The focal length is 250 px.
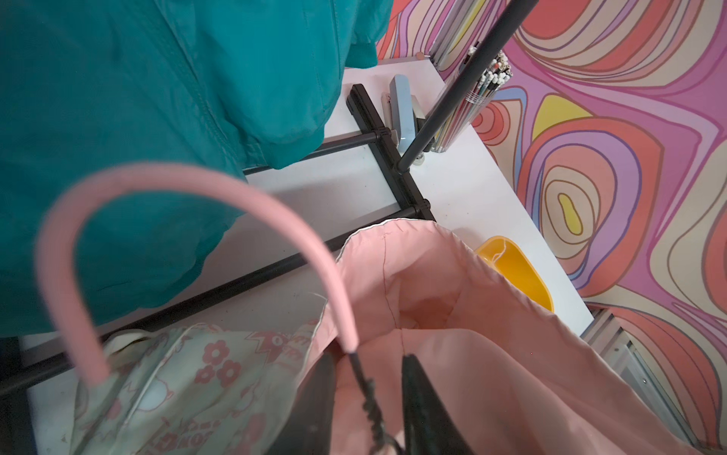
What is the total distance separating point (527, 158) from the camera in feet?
2.014

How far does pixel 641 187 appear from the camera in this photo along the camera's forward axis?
460 millimetres

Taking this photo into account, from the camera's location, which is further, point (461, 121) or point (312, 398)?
point (461, 121)

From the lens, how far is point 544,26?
51.0 centimetres

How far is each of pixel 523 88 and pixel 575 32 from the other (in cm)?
11.7

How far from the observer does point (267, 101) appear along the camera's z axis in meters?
0.215

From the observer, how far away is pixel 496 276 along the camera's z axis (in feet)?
0.712

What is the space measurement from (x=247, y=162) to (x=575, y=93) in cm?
61.2

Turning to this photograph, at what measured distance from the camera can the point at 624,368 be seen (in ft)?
1.717

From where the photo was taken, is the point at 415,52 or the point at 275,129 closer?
the point at 275,129

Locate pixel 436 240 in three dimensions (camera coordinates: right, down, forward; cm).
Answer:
(6.8, 1.5, 24.0)

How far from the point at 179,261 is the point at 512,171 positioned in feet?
2.337

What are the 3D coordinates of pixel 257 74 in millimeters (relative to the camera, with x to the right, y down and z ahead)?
(-82, -107, 194)

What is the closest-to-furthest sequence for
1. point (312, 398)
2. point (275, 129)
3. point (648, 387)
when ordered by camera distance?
point (312, 398)
point (275, 129)
point (648, 387)

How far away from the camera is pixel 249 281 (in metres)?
0.337

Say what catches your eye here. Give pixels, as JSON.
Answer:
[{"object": "pink jacket", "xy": [492, 335]}, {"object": "pink hanger hook", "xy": [164, 185]}, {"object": "yellow tray", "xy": [520, 275]}]

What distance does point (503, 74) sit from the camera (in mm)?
418

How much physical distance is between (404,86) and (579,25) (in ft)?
1.068
